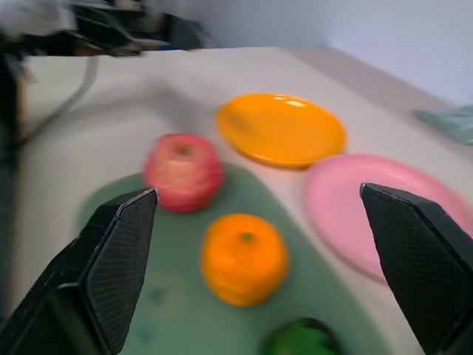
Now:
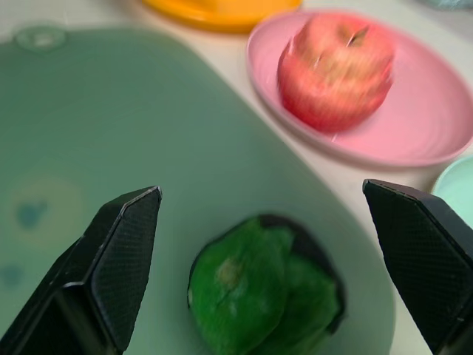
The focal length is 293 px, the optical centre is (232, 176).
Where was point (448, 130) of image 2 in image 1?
hidden
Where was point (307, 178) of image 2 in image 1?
[343, 291]
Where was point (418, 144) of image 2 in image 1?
hidden
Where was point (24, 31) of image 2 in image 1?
hidden
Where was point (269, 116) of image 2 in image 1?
[316, 238]
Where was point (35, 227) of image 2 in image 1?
[159, 306]
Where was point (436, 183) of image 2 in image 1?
hidden
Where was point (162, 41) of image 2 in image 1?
[241, 173]
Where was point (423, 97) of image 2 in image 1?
hidden
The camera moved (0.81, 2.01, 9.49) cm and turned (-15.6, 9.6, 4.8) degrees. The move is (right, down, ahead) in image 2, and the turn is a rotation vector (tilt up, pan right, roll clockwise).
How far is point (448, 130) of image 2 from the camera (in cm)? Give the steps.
Same point in image 1: hidden, so can't triangulate
Depth by eye ~ 23.6 cm
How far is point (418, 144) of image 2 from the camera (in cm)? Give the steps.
Same point in image 1: hidden, so can't triangulate
Depth by eye ~ 22.4 cm
